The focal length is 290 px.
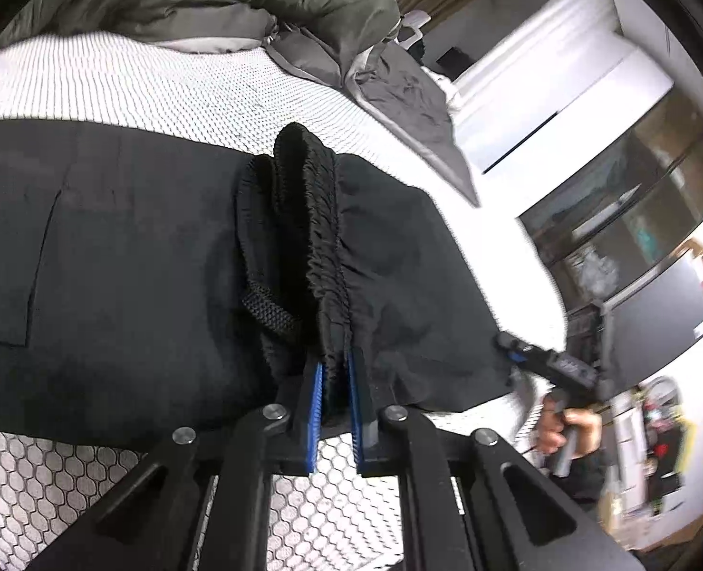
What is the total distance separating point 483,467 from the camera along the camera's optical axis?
5.9cm

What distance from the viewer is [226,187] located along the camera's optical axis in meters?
0.211

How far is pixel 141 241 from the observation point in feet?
0.472

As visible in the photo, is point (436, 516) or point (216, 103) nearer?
point (436, 516)

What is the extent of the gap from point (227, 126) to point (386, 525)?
1.504 feet

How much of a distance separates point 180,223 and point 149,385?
10.8 centimetres

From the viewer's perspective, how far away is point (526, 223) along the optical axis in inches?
87.28

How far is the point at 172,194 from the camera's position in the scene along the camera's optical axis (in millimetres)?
174

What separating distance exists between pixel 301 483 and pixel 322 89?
73.1 centimetres

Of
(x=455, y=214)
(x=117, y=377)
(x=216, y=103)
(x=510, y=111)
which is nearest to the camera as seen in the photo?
(x=117, y=377)

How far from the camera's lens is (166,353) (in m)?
0.130

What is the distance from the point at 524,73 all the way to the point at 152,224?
2.903 meters

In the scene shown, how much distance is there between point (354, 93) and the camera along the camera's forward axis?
0.635m

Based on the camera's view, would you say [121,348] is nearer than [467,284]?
Yes

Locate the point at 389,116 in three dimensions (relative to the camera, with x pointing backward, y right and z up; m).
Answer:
(-0.684, 0.104, 0.446)

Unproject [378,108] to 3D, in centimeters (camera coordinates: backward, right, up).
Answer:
(-66.6, 7.4, 46.2)

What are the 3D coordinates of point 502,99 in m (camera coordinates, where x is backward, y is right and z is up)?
(-1.965, 1.359, 1.635)

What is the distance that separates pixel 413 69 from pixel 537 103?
74.09 inches

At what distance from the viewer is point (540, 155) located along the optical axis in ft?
6.547

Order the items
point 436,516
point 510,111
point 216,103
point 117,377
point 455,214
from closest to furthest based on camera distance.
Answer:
point 436,516
point 117,377
point 216,103
point 455,214
point 510,111

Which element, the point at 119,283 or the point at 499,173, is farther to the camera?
the point at 499,173

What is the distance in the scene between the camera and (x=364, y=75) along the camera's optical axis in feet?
2.076

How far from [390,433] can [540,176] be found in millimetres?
2738
